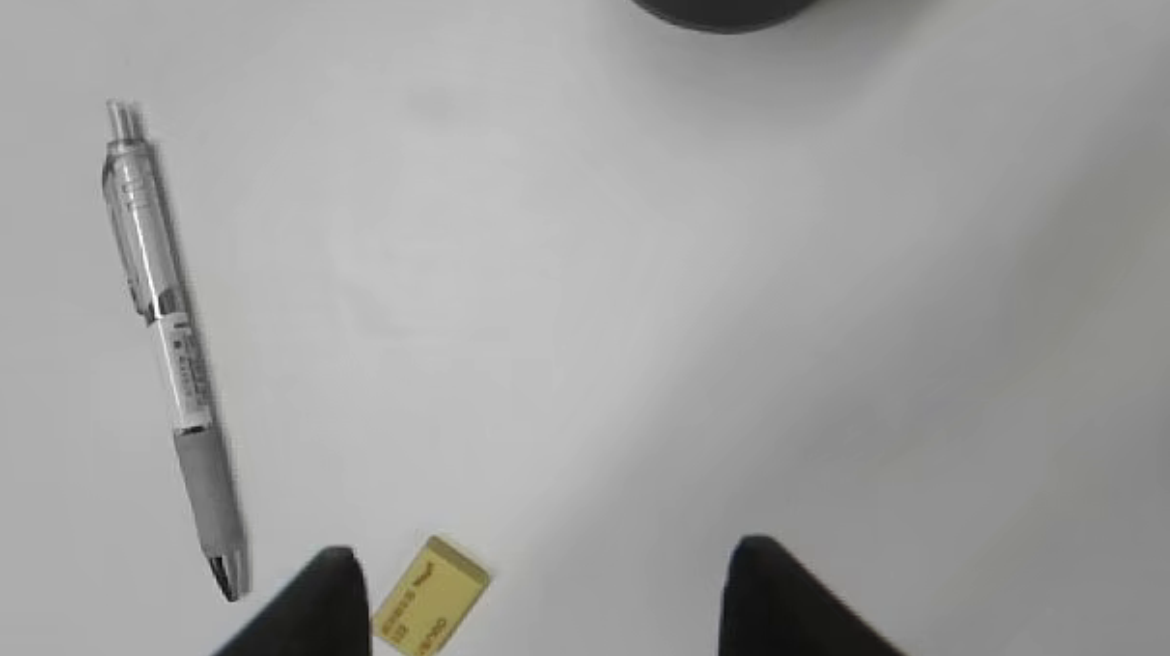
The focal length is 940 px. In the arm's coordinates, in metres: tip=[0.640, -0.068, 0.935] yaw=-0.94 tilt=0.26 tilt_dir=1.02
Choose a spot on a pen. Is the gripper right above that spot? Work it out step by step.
Pen: at (130, 172)
Going straight down, the gripper lands at: (591, 405)
Offset right in the image ~ -0.130 m
Offset up in the image ~ 0.065 m
Image right, in the arm's axes = (cos(yaw), sin(yaw)) = (cos(-0.94), sin(-0.94)) = (0.590, -0.808)
Image up, in the arm's axes = (-sin(yaw), cos(yaw)) = (0.808, 0.590)
Move = offset right * image right + offset up * image up = -0.130 * (0.590, -0.808) + 0.065 * (0.808, 0.590) = (-0.024, 0.143) m
Goal = tip + move = (0.640, -0.068) + (-0.024, 0.143) = (0.616, 0.075) m
Distance to move = sqrt((-0.024)**2 + 0.143**2) = 0.145 m
Lined up (within 0.02 m)? 0.145 >= 0.02, so no
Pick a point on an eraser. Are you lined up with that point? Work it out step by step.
Eraser: at (443, 581)
Going straight down, the gripper lands at: (591, 405)
Offset right in the image ~ -0.043 m
Offset up in the image ~ -0.052 m
Image right, in the arm's axes = (cos(yaw), sin(yaw)) = (cos(-0.94), sin(-0.94)) = (0.590, -0.808)
Image up, in the arm's axes = (-sin(yaw), cos(yaw)) = (0.808, 0.590)
Move = offset right * image right + offset up * image up = -0.043 * (0.590, -0.808) + (-0.052) * (0.808, 0.590) = (-0.067, 0.004) m
Goal = tip + move = (0.640, -0.068) + (-0.067, 0.004) = (0.573, -0.064) m
Distance to move = sqrt((-0.067)**2 + 0.004**2) = 0.067 m
Lined up (within 0.02 m)? 0.067 >= 0.02, so no
